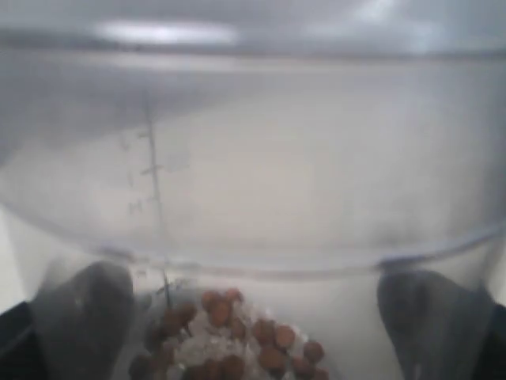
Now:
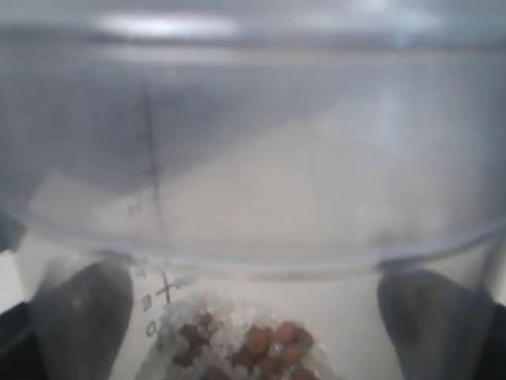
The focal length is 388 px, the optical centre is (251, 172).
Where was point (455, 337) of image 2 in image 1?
on the gripper
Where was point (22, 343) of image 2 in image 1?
on the gripper
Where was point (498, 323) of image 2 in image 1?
on the gripper
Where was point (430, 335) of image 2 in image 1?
on the gripper
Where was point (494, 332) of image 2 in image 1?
on the gripper
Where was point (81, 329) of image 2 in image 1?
on the gripper
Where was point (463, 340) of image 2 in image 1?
on the gripper
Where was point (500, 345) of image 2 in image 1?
on the gripper
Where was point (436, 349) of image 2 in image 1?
on the gripper
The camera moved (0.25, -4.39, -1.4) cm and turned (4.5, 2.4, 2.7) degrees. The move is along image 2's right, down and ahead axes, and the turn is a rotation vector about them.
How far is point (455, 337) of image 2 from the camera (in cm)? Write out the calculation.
In image 1: it moves with the camera, so can't triangulate
Estimated depth ≈ 7.9 cm
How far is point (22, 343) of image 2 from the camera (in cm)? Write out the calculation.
In image 1: it moves with the camera, so can't triangulate
Estimated depth ≈ 7.0 cm
